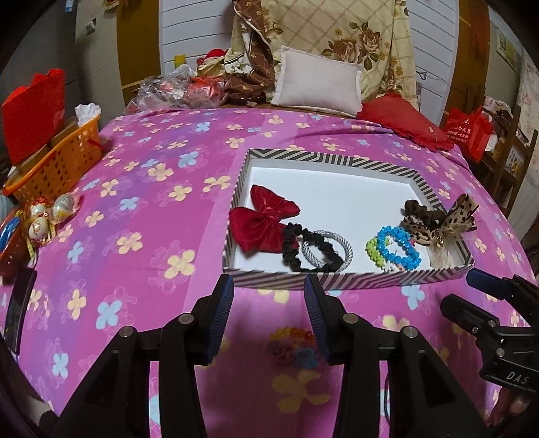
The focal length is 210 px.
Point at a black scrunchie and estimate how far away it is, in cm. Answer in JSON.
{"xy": [292, 230], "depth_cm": 21.9}
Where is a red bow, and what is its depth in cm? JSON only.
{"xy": [255, 230], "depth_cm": 21.6}
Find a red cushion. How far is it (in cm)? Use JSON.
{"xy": [390, 110], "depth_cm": 62.7}
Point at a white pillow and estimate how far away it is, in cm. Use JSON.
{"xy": [313, 83], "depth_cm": 73.6}
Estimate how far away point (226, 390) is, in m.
0.129
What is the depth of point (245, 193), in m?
0.284
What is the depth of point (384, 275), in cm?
17.3
